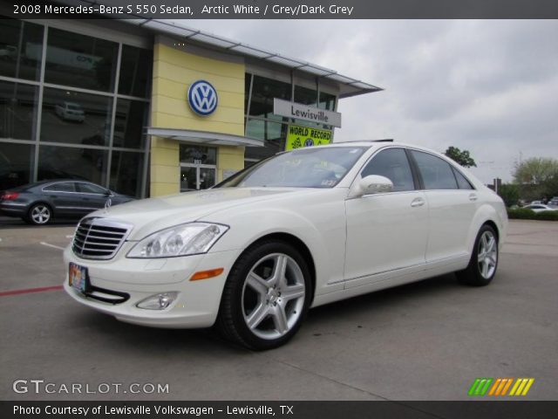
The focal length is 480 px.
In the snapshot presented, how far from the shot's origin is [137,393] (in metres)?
2.63

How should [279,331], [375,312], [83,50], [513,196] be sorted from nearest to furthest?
[279,331]
[375,312]
[83,50]
[513,196]

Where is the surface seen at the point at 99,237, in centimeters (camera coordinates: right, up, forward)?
(-124, -20, 332)

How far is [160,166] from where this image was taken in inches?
698

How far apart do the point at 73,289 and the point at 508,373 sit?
2.98 m

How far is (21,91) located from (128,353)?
15.4m

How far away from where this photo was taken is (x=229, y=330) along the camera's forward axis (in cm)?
309

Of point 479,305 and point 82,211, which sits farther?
point 82,211

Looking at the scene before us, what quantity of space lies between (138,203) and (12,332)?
1.33 metres

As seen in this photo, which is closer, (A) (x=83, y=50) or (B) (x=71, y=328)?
(B) (x=71, y=328)

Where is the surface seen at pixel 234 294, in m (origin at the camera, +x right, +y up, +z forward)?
(-0.29, -0.54, 3.07)

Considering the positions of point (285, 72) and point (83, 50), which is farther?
point (285, 72)

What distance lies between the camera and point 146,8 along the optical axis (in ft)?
51.4

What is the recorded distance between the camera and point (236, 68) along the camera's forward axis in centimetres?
1983

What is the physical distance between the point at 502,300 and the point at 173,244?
136 inches

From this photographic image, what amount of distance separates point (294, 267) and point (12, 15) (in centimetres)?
1585

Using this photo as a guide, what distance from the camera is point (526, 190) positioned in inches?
3063

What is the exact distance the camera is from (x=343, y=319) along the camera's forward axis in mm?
4051

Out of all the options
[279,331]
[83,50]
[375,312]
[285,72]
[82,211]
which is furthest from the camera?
[285,72]

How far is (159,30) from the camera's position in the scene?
55.2 ft

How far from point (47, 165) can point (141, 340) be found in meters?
14.8

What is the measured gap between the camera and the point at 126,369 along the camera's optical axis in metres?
2.94

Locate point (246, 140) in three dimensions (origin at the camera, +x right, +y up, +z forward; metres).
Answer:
(-1.33, 2.79, 19.52)
